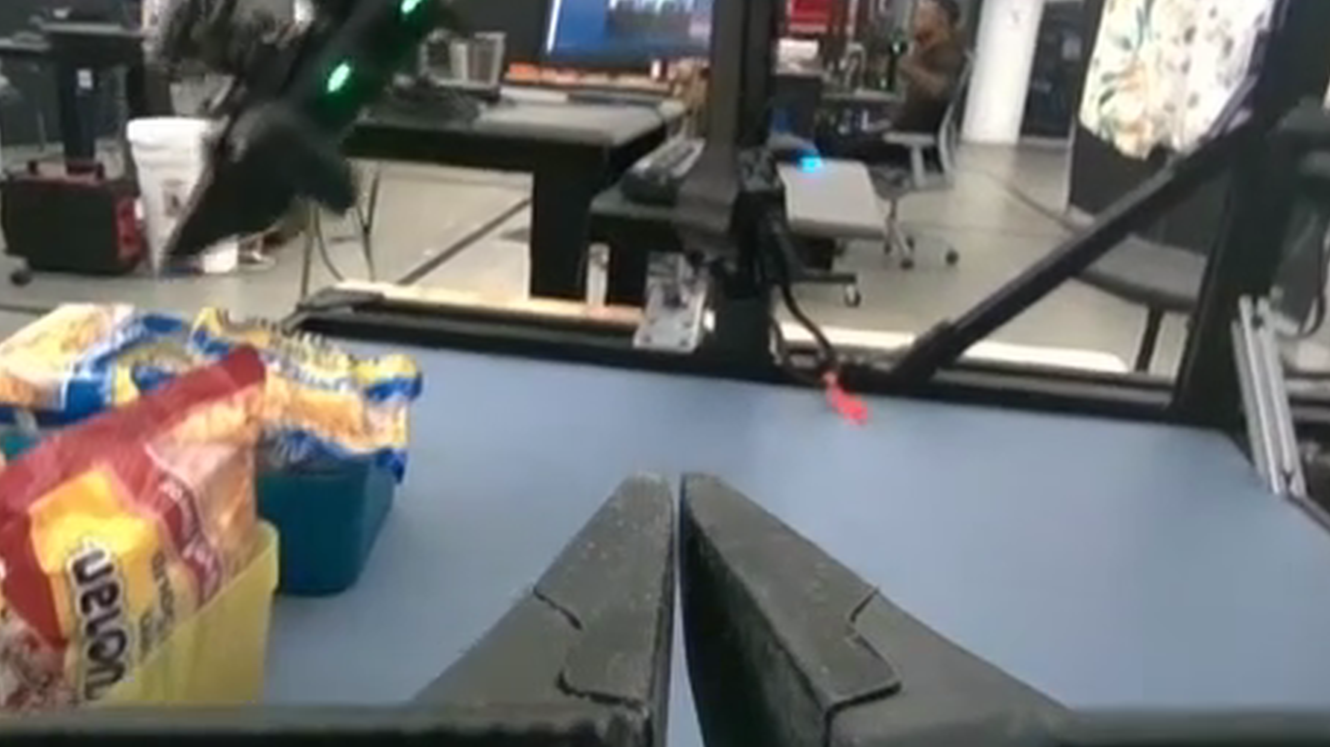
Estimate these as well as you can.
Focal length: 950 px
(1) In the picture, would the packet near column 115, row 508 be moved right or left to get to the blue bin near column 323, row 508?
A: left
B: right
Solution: B
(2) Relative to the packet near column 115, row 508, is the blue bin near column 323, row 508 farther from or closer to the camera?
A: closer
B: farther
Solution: B
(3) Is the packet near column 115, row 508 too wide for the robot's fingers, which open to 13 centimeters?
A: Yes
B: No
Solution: B
